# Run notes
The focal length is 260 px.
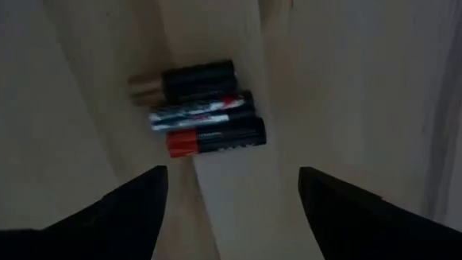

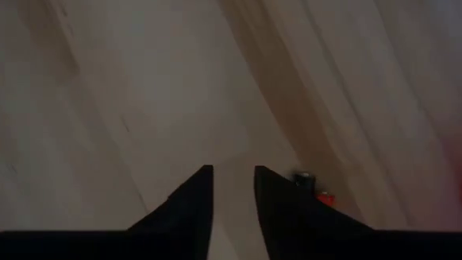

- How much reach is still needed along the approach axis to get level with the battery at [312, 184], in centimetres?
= 5.1
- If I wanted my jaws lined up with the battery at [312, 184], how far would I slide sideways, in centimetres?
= 5.8 right
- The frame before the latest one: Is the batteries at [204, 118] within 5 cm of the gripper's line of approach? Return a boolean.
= True
